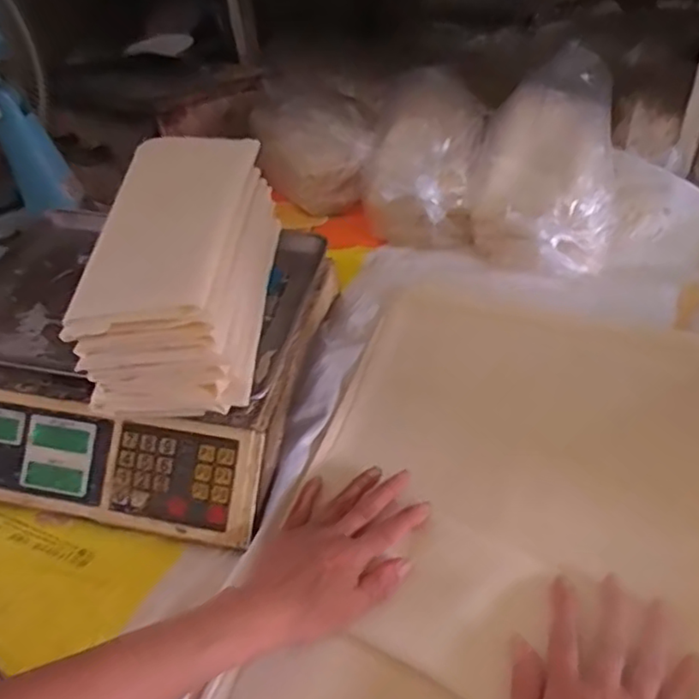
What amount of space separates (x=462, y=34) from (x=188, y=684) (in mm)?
1333

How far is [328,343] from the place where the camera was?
67.0 centimetres

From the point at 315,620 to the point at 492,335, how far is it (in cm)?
33.1

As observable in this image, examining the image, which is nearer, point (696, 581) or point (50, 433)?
point (696, 581)

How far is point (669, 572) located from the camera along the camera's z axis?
45.0 cm

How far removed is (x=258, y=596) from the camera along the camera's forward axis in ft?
1.45

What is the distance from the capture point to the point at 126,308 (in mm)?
443

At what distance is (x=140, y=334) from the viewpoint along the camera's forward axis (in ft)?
1.49

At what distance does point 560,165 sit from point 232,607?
0.59 metres

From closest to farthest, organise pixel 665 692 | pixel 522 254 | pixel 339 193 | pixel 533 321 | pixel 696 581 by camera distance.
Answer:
1. pixel 665 692
2. pixel 696 581
3. pixel 533 321
4. pixel 522 254
5. pixel 339 193

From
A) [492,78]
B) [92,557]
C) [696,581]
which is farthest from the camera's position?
[492,78]

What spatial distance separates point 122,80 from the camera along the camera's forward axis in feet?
3.48

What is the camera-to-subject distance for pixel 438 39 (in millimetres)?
1295

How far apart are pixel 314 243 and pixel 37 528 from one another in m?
0.37

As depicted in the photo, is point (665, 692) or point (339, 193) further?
point (339, 193)

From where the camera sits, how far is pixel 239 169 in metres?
0.57

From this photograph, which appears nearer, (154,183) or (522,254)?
(154,183)

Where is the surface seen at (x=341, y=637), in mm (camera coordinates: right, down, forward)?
(-6, 207, 454)

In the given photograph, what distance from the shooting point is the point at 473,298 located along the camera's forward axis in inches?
26.93

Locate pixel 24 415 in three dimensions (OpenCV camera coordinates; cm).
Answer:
(-28.4, 5.7, 55.4)

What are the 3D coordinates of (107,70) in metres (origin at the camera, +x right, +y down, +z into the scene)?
(-0.418, -0.482, 1.090)

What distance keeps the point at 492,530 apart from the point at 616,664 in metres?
0.12

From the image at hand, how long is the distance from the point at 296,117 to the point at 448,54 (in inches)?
23.47
